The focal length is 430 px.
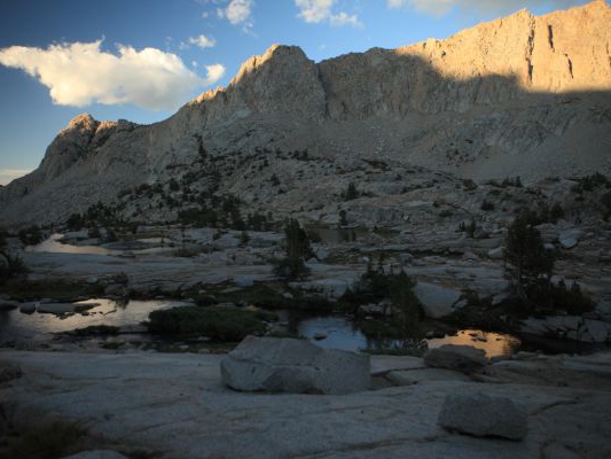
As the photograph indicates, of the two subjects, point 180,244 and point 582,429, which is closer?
point 582,429

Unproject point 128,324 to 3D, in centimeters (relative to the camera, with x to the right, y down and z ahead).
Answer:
(-952, 510, 2314)

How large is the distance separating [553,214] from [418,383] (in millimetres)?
45365

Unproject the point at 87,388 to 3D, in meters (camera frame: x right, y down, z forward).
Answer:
(-4.70, 3.42, 9.23)

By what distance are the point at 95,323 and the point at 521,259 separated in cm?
2346

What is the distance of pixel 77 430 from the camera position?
7163mm

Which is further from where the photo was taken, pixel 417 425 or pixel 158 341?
pixel 158 341

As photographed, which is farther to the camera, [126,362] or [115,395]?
[126,362]

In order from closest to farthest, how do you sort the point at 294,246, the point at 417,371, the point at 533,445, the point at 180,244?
1. the point at 533,445
2. the point at 417,371
3. the point at 294,246
4. the point at 180,244

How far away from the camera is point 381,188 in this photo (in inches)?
3066

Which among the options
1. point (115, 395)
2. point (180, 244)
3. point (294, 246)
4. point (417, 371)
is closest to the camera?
point (115, 395)

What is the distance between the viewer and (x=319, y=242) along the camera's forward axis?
160ft

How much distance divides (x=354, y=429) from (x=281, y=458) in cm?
135

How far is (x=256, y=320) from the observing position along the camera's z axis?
898 inches

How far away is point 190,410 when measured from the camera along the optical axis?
7820 millimetres

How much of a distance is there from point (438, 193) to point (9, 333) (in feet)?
202

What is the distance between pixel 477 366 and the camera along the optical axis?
1120cm

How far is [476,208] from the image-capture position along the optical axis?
61505mm

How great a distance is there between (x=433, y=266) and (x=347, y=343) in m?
15.0

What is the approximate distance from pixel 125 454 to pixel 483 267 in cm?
2969

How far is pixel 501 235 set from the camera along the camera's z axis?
145ft

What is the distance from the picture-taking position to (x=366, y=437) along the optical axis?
647cm

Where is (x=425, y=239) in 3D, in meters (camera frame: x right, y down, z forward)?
(12.86, 1.05, 46.75)
